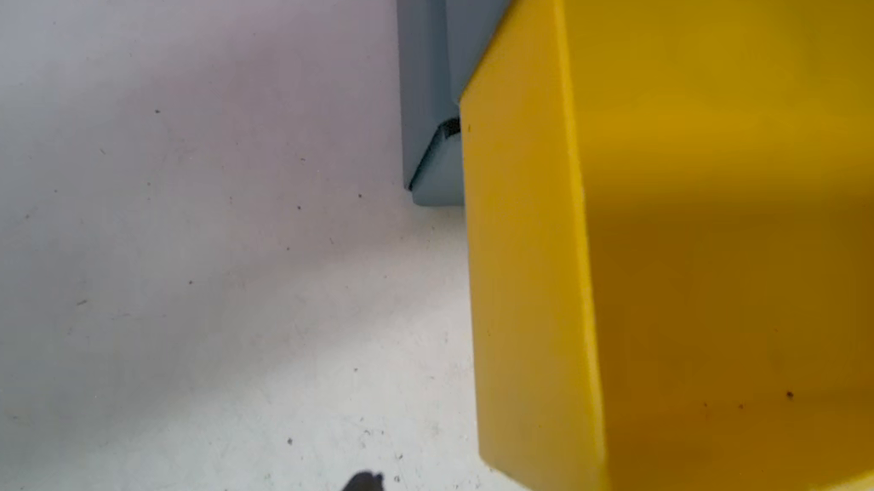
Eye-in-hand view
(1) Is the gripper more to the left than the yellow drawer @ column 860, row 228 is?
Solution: yes
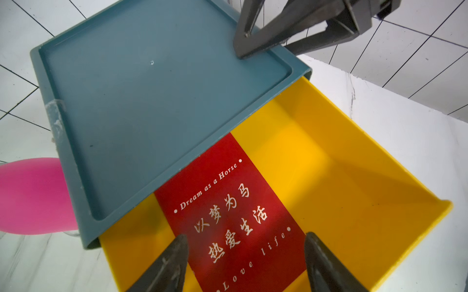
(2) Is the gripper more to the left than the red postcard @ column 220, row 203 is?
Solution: no
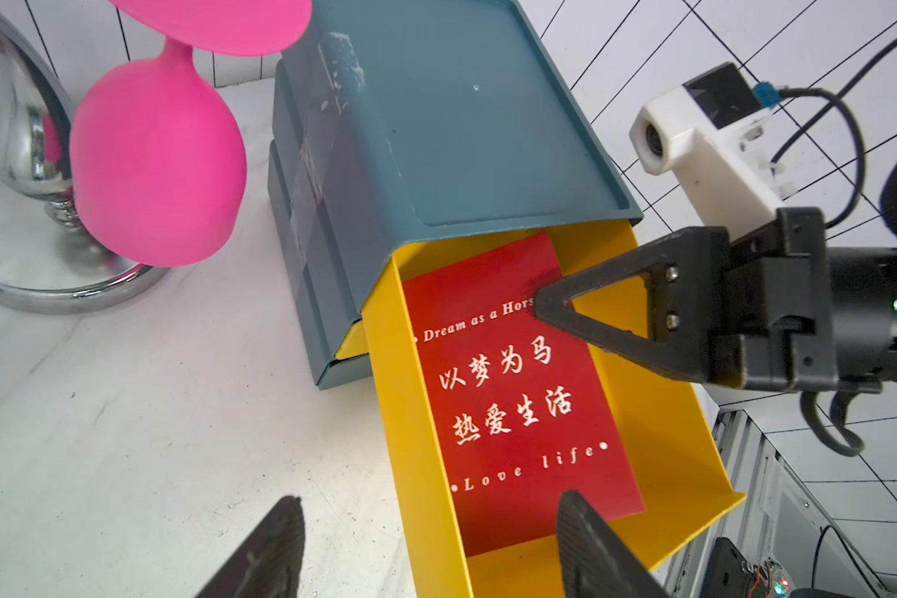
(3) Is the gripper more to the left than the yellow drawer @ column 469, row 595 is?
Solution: yes
